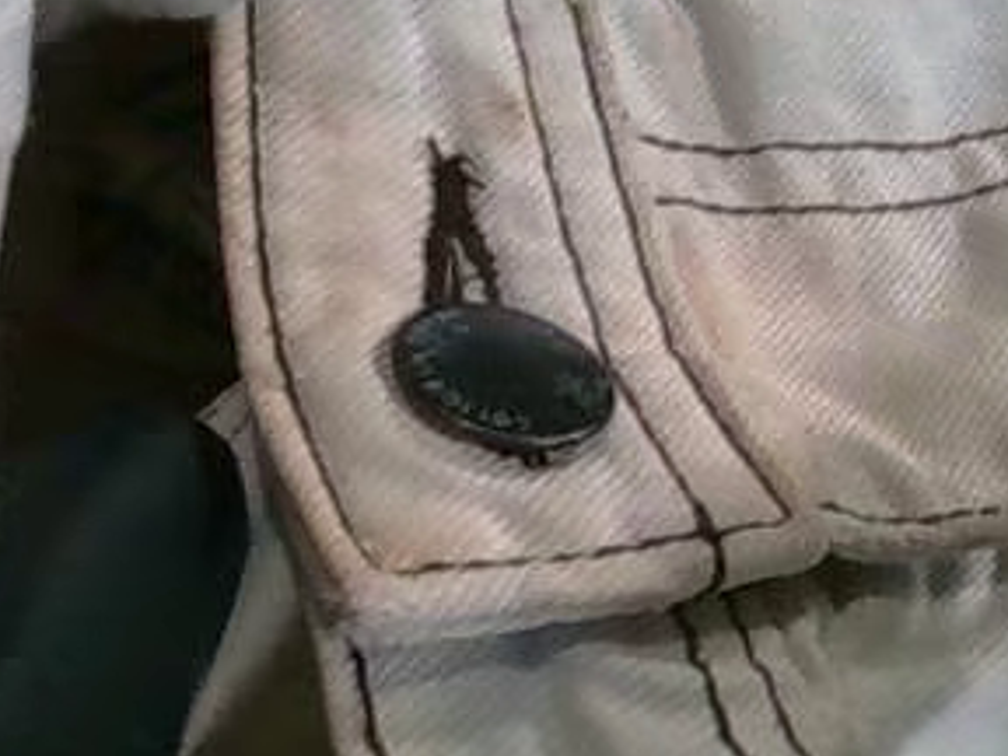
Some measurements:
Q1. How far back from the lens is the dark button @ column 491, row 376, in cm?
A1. 10 centimeters

